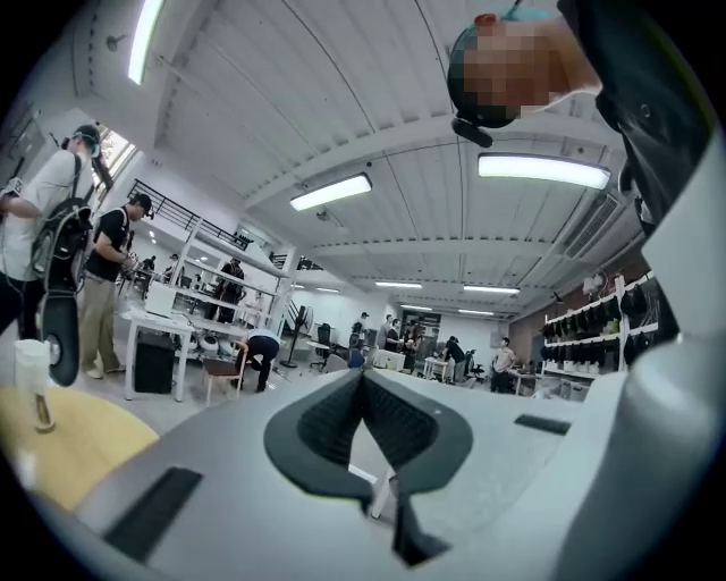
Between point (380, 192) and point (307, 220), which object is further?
point (307, 220)

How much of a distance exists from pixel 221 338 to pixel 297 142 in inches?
122.13

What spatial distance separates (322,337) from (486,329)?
4.71m

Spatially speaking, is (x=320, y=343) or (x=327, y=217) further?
(x=320, y=343)

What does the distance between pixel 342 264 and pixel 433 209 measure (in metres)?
3.04

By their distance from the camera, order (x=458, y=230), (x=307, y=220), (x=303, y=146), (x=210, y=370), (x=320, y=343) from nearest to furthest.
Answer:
(x=210, y=370), (x=303, y=146), (x=458, y=230), (x=307, y=220), (x=320, y=343)

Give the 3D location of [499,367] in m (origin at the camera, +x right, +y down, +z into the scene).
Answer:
(3.197, 1.844, 3.041)

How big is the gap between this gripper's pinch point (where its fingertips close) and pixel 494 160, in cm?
165.6

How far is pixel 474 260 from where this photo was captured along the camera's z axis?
3.05m

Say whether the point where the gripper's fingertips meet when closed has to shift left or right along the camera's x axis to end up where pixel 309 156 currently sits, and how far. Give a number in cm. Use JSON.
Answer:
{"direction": "left", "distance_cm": 60.4}

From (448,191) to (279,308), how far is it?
3.70 m

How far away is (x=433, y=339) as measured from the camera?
185.89 inches

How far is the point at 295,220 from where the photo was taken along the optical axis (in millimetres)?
3185

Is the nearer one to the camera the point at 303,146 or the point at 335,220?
the point at 303,146

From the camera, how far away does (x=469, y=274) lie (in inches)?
143.34

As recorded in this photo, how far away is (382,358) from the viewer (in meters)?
2.52

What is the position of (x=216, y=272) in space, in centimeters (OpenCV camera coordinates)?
(-208.6, -19.7, 206.0)

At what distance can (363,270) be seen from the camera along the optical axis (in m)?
4.83

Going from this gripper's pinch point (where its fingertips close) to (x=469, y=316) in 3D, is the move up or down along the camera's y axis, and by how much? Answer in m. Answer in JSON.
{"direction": "down", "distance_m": 0.838}

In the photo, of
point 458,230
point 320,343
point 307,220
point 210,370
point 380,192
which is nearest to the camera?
point 210,370

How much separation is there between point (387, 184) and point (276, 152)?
56.94 inches

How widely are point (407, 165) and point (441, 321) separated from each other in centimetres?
445.2

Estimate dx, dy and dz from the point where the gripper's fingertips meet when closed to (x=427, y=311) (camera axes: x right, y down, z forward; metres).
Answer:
(2.027, 0.702, 4.802)

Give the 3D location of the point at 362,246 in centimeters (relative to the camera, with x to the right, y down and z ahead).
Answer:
(6.2, -84.0, 354.9)

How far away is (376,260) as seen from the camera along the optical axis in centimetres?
414.9

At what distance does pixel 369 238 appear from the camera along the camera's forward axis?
10.922ft

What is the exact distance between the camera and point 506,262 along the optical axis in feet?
9.02
